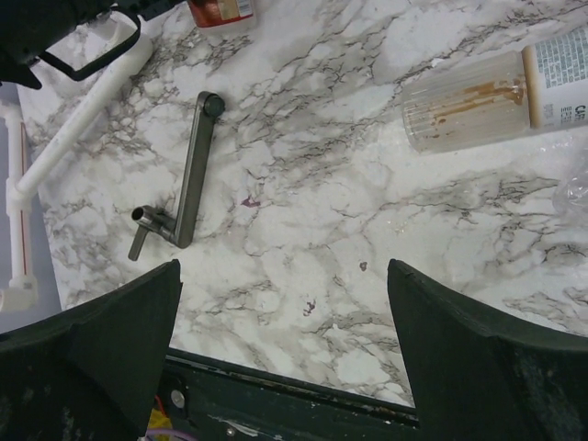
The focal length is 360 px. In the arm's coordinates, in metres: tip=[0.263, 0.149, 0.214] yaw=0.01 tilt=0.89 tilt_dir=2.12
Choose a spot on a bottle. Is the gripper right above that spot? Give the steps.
Bottle: at (509, 96)
Going straight down, the gripper lands at: (414, 217)
Error right in the picture ≈ 0.071 m
Error up in the picture ≈ 0.085 m
Picture right, in the arm's axes = (cos(yaw), sin(yaw)) = (cos(0.01), sin(0.01)) = (1.000, 0.010)
Picture up, in the arm's axes = (-sin(yaw), cos(yaw)) = (-0.010, 1.000)
Move = error right × picture right + error up × picture up = 0.071 × (1.000, 0.010) + 0.085 × (-0.010, 1.000) = (0.070, 0.086) m
Goal = tip + move = (0.263, 0.149) + (0.070, 0.086) = (0.333, 0.235) m
Distance to move = √(0.070² + 0.086²) = 0.111 m
Lined up (within 0.02 m)? 0.111 ≥ 0.02, so no
